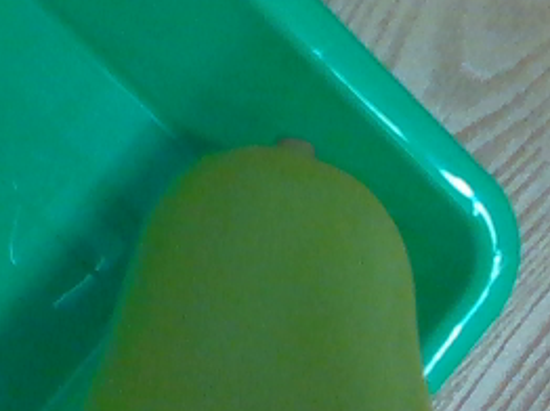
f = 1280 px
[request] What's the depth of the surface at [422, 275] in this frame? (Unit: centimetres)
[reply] Somewhere near 32.6 centimetres.
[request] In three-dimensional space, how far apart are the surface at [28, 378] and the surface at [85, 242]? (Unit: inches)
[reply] Around 1.8 inches, point to point.
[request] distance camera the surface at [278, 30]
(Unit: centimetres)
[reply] It's about 28.4 centimetres away.
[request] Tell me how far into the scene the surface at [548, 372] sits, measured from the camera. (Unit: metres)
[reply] It's about 0.470 metres away.
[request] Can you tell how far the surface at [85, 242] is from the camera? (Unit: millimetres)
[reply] Somewhere near 401 millimetres.
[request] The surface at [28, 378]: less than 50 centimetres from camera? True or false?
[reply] True
